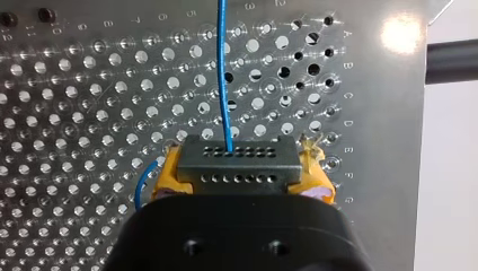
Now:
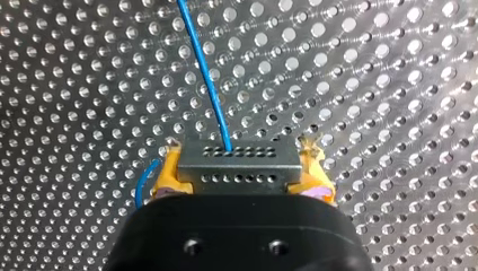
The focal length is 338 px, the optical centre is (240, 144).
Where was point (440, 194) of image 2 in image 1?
out of view
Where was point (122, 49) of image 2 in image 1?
out of view
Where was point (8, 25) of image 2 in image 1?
out of view
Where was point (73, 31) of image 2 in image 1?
out of view
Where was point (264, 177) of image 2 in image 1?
moved
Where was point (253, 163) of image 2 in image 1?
moved
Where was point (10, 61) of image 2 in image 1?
out of view
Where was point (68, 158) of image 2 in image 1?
out of view
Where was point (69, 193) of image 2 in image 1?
out of view
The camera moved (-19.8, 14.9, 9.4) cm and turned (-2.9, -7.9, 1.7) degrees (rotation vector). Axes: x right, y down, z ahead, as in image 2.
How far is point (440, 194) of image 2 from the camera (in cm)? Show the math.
Match in image 1: out of view, so can't triangulate
Depth ≈ 24.8 cm
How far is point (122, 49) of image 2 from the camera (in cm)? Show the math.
Match in image 1: out of view, so can't triangulate
Depth ≈ 26.9 cm
